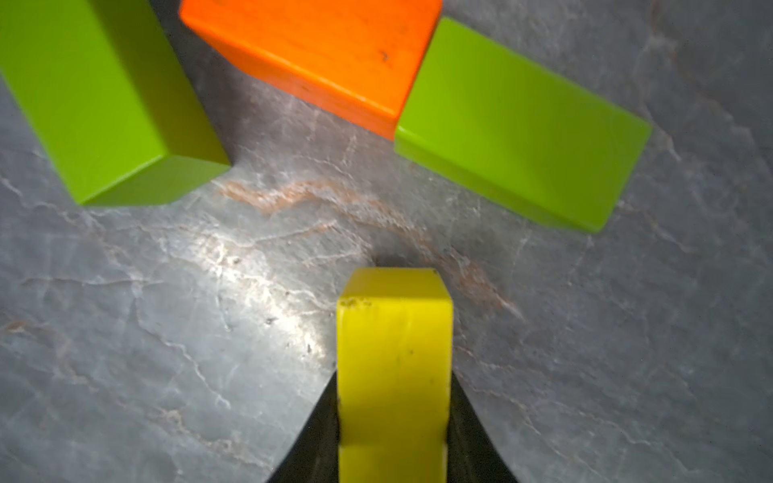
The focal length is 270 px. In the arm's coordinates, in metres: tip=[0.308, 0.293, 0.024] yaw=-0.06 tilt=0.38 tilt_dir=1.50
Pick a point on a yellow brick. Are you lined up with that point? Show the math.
Yellow brick: at (395, 334)
Going straight down, the gripper lands at: (388, 390)
Error right in the picture: about 0.001 m
Error up in the picture: about 0.030 m
Picture right, in the arm's axes = (cos(yaw), sin(yaw)) = (cos(-0.06), sin(-0.06)) = (0.998, -0.060)
Picture up, in the arm's axes = (-sin(yaw), cos(yaw)) = (0.060, 0.998)
Move = error right * picture right + error up * picture up = 0.001 * (0.998, -0.060) + 0.030 * (0.060, 0.998) = (0.003, 0.030) m
New position = tip + move = (0.308, 0.293) + (0.003, 0.030) = (0.311, 0.323) m
Distance to move = sqrt(0.003^2 + 0.030^2) = 0.030 m
Lined up (within 0.02 m)? 0.030 >= 0.02, so no
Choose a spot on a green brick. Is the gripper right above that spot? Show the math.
Green brick: at (518, 125)
Going straight down, the gripper lands at: (388, 390)
Error right in the picture: about 0.032 m
Error up in the picture: about 0.079 m
Picture right, in the arm's axes = (cos(yaw), sin(yaw)) = (cos(-0.06), sin(-0.06)) = (0.998, -0.060)
Picture up, in the arm's axes = (-sin(yaw), cos(yaw)) = (0.060, 0.998)
Move = error right * picture right + error up * picture up = 0.032 * (0.998, -0.060) + 0.079 * (0.060, 0.998) = (0.037, 0.077) m
New position = tip + move = (0.308, 0.293) + (0.037, 0.077) = (0.345, 0.370) m
Distance to move = sqrt(0.037^2 + 0.077^2) = 0.085 m
Lined up (within 0.02 m)? 0.085 >= 0.02, so no
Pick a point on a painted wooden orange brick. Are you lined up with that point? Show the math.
Painted wooden orange brick: at (318, 54)
Going straight down, the gripper lands at: (388, 390)
Error right in the picture: about -0.019 m
Error up in the picture: about 0.094 m
Picture right, in the arm's axes = (cos(yaw), sin(yaw)) = (cos(-0.06), sin(-0.06)) = (0.998, -0.060)
Picture up, in the arm's axes = (-sin(yaw), cos(yaw)) = (0.060, 0.998)
Move = error right * picture right + error up * picture up = -0.019 * (0.998, -0.060) + 0.094 * (0.060, 0.998) = (-0.013, 0.095) m
New position = tip + move = (0.308, 0.293) + (-0.013, 0.095) = (0.295, 0.388) m
Distance to move = sqrt((-0.013)^2 + 0.095^2) = 0.096 m
Lined up (within 0.02 m)? 0.096 >= 0.02, so no
